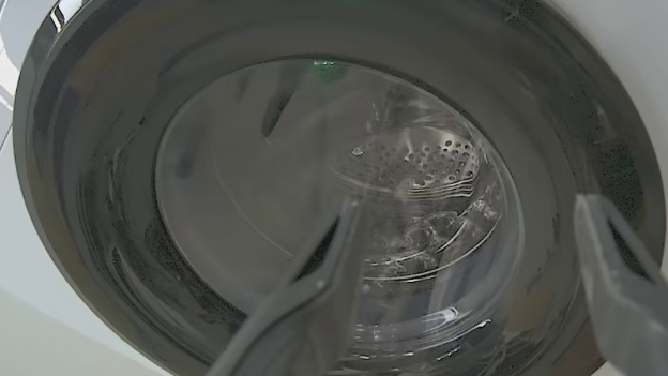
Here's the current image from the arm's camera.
From the camera, how far is the spot at pixel (16, 64)?
Approximately 48.0cm

Compute the depth of the spot at pixel (190, 126) in camera coordinates.
Approximately 44.5cm

Tell me the distance from the viewpoint to the spot at pixel (501, 219).
Approximately 43.2cm

What's the distance from my viewpoint to the spot at pixel (30, 114)?
Approximately 45.0cm

Depth to the spot at pixel (375, 103), please.
Approximately 43.4cm

